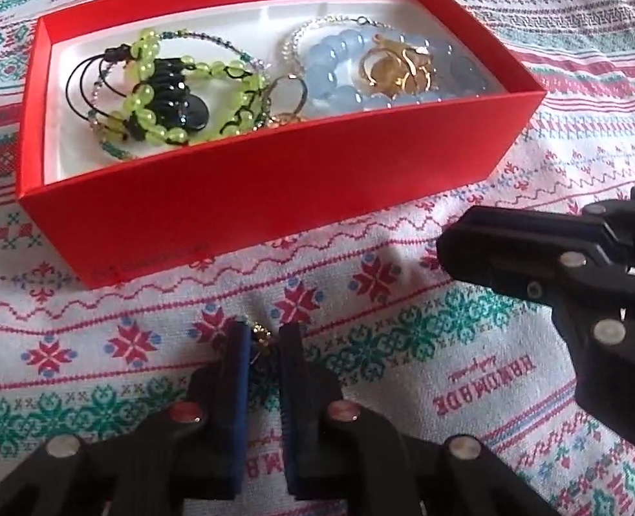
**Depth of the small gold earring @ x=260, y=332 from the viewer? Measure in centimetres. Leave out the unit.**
12.1

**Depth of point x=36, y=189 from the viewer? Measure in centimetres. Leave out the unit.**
7.5

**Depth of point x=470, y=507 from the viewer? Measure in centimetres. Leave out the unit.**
5.6

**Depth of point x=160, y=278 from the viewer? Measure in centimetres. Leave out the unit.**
12.5

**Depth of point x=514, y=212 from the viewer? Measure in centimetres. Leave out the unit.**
11.3

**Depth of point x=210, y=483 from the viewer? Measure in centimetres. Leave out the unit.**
6.6

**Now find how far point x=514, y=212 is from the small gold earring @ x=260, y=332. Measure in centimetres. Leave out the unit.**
8.7

